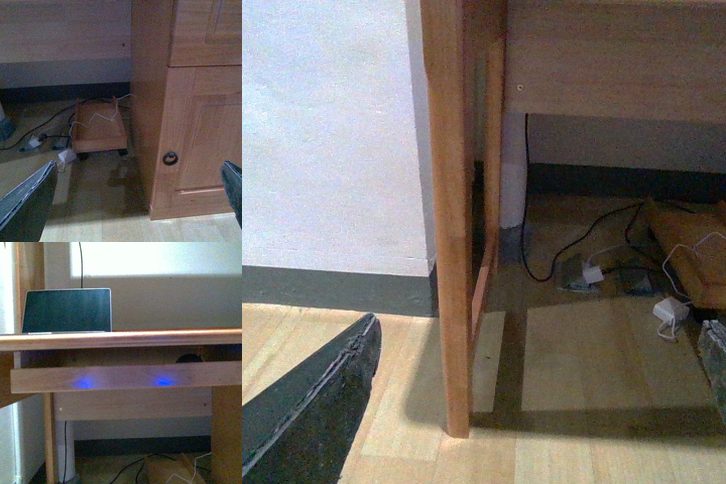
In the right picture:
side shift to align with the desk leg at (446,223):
left 71 mm
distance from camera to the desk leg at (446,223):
438 mm
